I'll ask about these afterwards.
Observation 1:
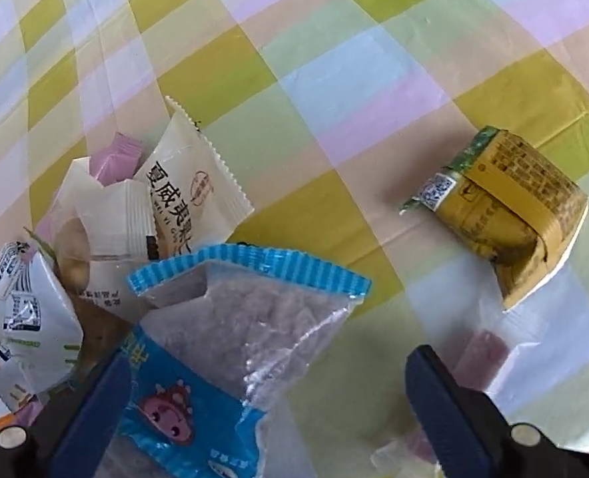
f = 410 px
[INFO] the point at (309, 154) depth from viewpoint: 6.6 in
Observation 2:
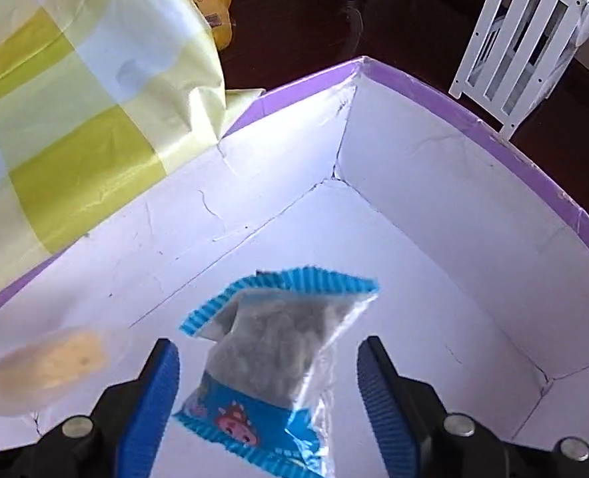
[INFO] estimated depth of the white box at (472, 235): 10.0 in
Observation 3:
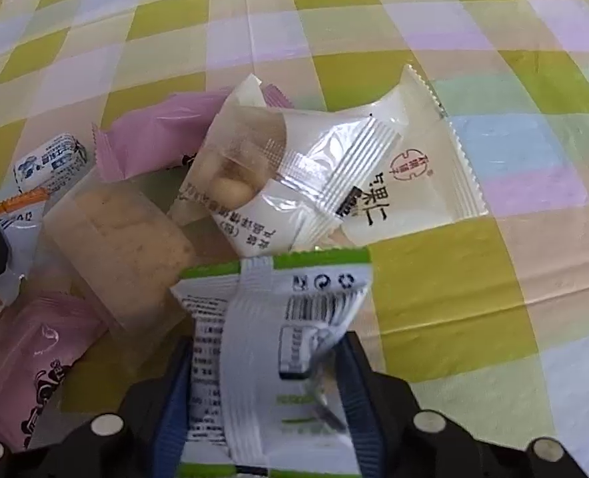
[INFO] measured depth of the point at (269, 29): 8.7 in
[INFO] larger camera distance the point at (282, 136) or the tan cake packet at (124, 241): the tan cake packet at (124, 241)
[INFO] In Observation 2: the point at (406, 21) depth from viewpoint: 50.4 in
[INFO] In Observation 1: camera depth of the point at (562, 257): 4.6 in
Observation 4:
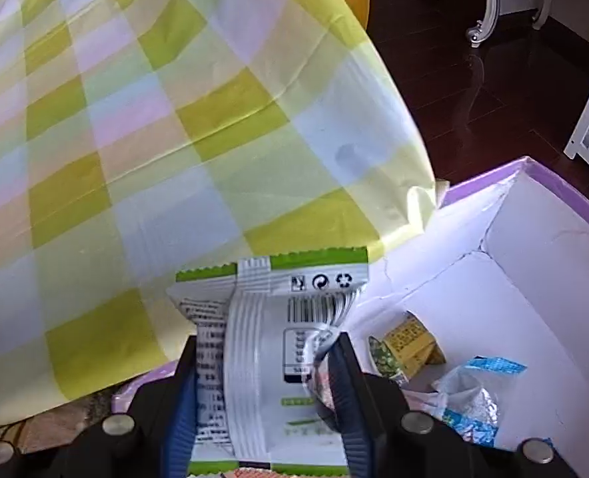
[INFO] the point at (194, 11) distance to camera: 10.6 in
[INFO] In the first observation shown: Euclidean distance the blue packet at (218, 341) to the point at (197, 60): 6.4 in
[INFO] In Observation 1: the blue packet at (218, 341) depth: 4.4 in
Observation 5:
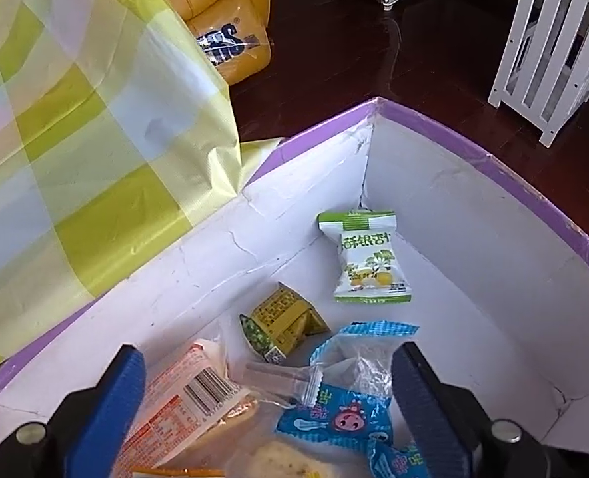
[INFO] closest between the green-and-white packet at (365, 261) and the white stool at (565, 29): the green-and-white packet
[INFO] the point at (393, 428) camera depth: 9.1 in
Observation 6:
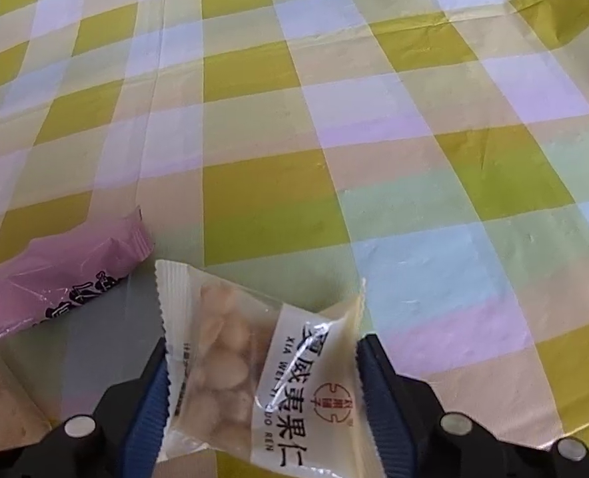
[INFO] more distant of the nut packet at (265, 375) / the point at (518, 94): the point at (518, 94)
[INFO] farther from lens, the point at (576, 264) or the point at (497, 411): the point at (576, 264)
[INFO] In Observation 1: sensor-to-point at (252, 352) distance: 4.4 in
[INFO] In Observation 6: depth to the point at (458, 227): 6.2 in
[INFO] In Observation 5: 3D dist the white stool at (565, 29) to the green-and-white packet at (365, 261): 34.1 in
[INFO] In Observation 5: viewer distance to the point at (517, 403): 9.8 in
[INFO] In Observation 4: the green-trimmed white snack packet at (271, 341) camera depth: 3.8 in
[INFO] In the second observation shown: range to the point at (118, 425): 3.0 in
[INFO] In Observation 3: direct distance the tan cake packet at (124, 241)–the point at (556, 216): 6.7 in
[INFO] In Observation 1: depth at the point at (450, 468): 3.1 in
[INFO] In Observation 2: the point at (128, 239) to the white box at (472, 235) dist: 8.2 in
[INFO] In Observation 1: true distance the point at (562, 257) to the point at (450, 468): 3.2 in
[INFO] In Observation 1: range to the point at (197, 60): 8.2 in
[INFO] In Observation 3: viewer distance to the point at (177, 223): 5.5 in
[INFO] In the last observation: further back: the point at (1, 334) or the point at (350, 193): the point at (350, 193)
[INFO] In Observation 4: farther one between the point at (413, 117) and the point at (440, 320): the point at (413, 117)
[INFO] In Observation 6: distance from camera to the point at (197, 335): 4.5 in
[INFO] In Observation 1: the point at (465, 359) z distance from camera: 4.6 in
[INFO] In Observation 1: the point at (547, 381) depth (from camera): 4.4 in
